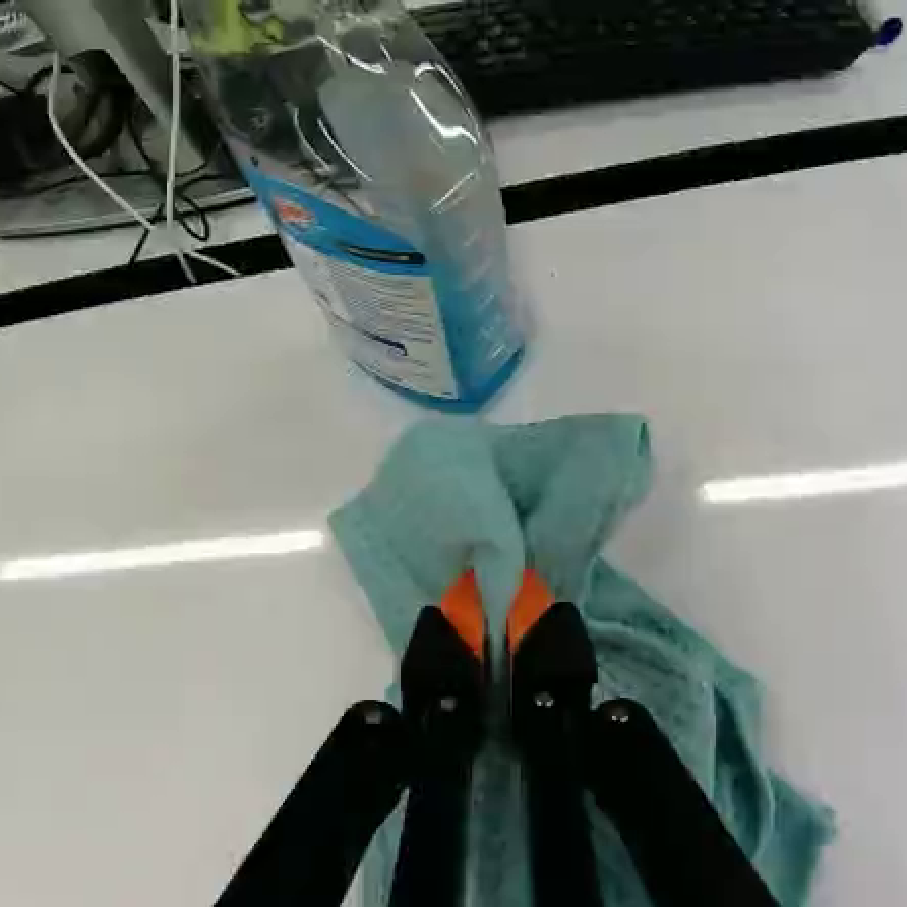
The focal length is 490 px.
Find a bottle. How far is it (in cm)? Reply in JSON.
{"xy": [354, 133], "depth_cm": 14.7}
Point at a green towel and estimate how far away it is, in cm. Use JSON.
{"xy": [466, 493], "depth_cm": 16.0}
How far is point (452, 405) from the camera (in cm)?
24.9
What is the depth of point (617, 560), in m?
0.219
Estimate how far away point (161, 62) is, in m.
0.292
